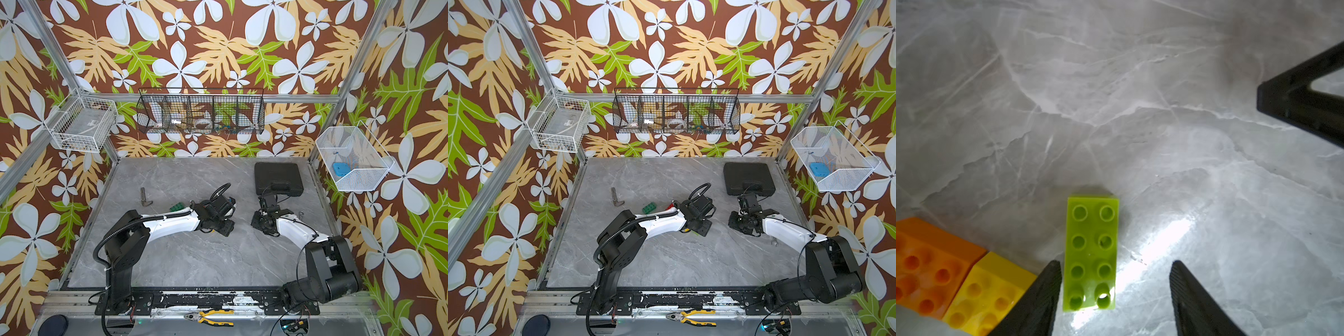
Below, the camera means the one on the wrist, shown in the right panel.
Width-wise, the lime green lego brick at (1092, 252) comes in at 0.031 m.
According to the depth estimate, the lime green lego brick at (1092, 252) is 0.112 m from the camera.
